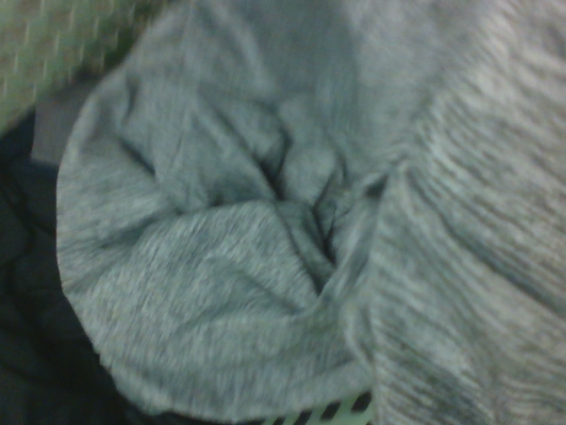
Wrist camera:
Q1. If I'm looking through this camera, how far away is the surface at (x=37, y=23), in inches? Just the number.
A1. 20.5

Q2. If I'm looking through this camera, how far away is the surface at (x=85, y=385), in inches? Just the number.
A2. 25.7

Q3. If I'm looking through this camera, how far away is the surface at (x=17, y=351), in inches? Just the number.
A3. 24.1

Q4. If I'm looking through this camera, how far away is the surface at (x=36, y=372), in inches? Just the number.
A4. 24.2

